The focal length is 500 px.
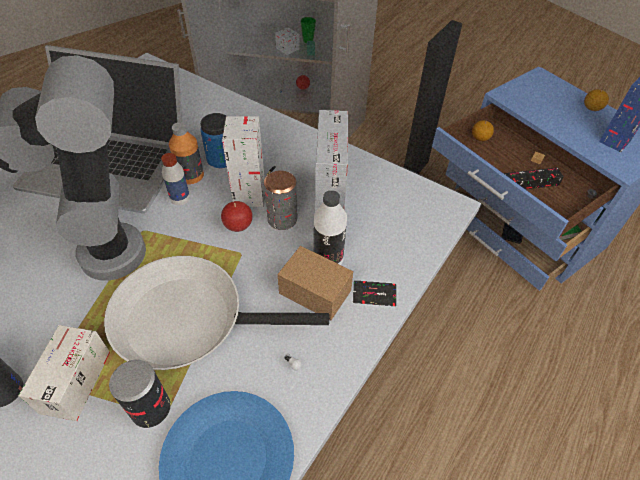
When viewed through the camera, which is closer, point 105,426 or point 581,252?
point 105,426

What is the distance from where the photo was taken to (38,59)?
2.686 m

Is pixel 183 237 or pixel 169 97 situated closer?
pixel 183 237

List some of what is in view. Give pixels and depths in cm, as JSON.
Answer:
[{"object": "jar", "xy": [213, 139], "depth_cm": 114.1}, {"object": "box", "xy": [315, 282], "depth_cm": 93.0}]

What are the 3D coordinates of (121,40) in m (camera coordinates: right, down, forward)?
(-1.115, -1.121, 2.821)

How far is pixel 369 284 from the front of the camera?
1.010 metres

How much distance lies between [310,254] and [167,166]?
1.193ft

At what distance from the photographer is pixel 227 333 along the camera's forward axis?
885 mm

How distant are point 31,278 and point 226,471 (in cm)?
56.4

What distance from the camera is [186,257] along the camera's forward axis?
99.0 cm

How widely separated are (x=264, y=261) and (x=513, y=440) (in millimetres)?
970

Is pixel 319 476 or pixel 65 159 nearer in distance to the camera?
pixel 65 159

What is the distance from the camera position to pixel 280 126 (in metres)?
1.323

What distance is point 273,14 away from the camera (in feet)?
7.701

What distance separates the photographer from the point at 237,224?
1.051m

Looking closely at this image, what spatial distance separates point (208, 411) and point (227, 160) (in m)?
0.488

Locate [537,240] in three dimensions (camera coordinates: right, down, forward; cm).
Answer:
(71.3, 0.2, 164.7)

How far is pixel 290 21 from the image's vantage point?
236.1cm
